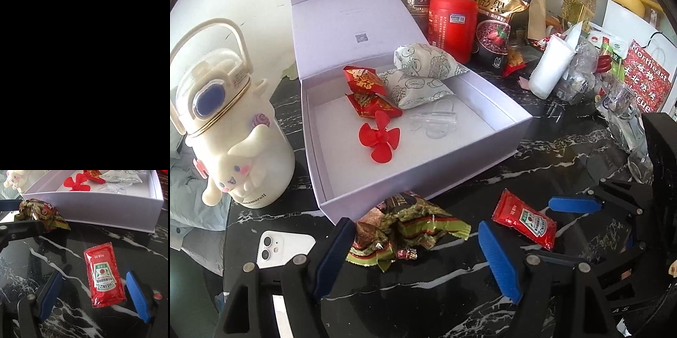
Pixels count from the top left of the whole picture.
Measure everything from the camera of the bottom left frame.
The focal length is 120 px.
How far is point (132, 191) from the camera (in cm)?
22.3
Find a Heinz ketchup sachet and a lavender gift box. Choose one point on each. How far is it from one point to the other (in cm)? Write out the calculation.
Heinz ketchup sachet: pixel (104, 276), depth ≈ 13.1 cm
Lavender gift box: pixel (114, 209), depth ≈ 15.2 cm
Difference in the image plane ≈ 8.2 cm
Depth difference = 15.2 - 13.1 = 2.1 cm
Distance = sqrt(difference in the image plane^2 + depth difference^2) = sqrt(8.2^2 + 2.1^2) = 8.5 cm
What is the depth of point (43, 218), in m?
0.155
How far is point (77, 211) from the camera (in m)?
0.177
